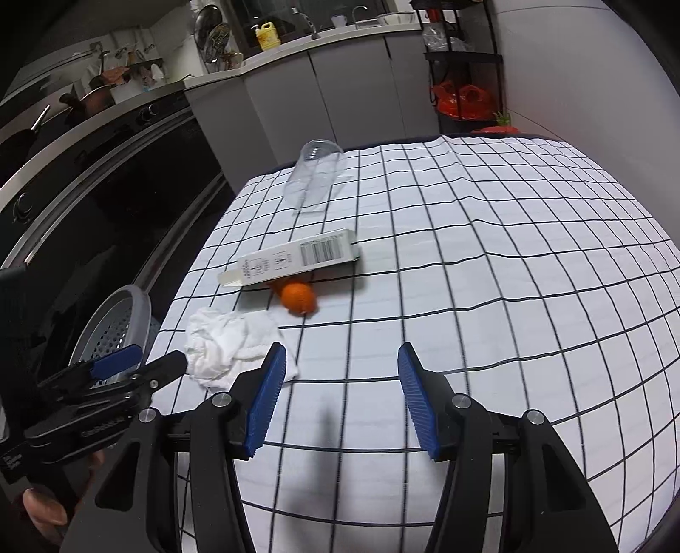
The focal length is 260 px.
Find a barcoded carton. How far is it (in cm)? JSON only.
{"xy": [336, 246], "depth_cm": 19.6}
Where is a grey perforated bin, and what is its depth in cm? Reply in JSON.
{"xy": [123, 321], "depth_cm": 34.6}
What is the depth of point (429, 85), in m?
0.888
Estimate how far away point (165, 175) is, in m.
0.570
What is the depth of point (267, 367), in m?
0.098
